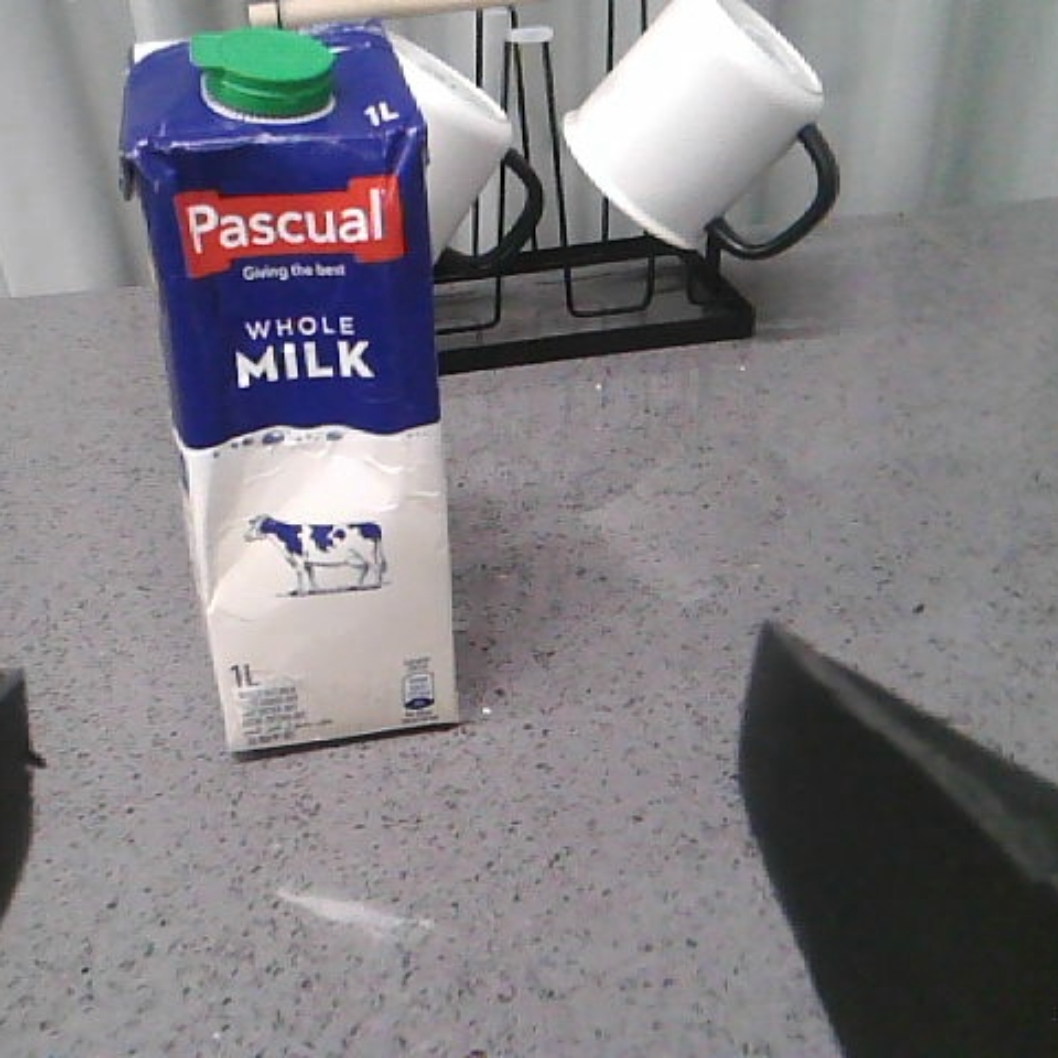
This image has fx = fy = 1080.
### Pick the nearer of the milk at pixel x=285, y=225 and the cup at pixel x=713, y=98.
the milk

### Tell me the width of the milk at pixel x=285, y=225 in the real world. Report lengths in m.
0.07 m

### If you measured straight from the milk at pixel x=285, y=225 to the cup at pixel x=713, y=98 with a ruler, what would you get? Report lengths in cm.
29 cm

